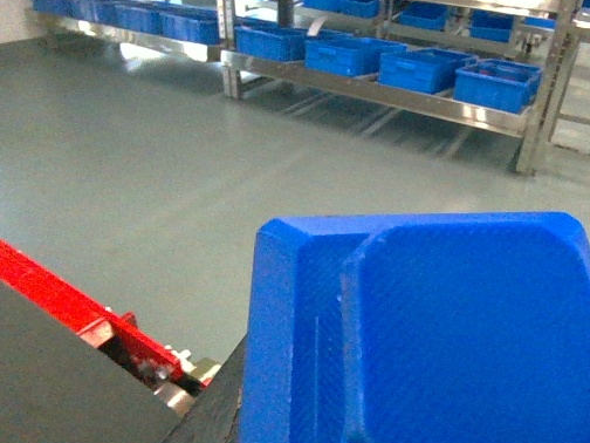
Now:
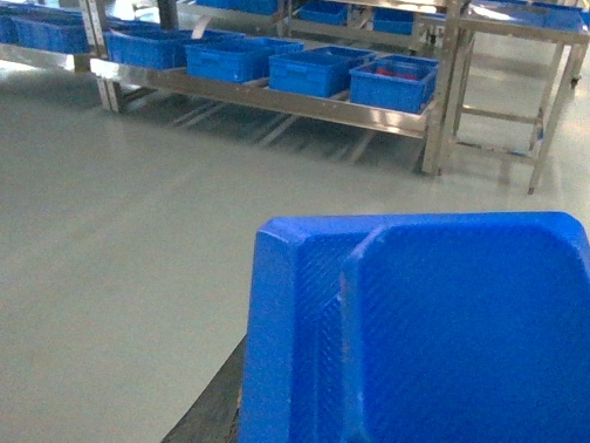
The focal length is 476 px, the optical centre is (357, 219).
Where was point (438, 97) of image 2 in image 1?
[540, 100]
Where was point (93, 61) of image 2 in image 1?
[223, 52]
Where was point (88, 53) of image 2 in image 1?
[218, 45]
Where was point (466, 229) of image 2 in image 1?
on the gripper
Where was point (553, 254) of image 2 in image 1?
on the gripper
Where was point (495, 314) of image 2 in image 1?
on the gripper
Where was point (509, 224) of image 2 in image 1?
on the gripper
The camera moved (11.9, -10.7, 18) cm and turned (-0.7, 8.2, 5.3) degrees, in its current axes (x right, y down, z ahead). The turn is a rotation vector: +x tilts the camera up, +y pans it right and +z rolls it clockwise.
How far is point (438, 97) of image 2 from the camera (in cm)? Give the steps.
Match in image 1: (540, 100)
Lens distortion: small
Without the rotation = (540, 100) rotated by (0.7, -8.2, -5.3) degrees = (455, 86)
Shift in x = 455 - 438 = 17 px
Pixels from centre = 455 - 357 = 98 px
Depth = (focal length * move right - pixels from centre * move ahead) / shift = (476 * 11.9 - 98 * 18) / 17 = (5664.4 - 1764) / 17 = 3900.4 / 17 = 229.4 cm
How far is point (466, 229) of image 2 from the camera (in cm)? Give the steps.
Match in image 1: it moves with the camera, so can't triangulate
Estimated depth ~ 6.2 cm
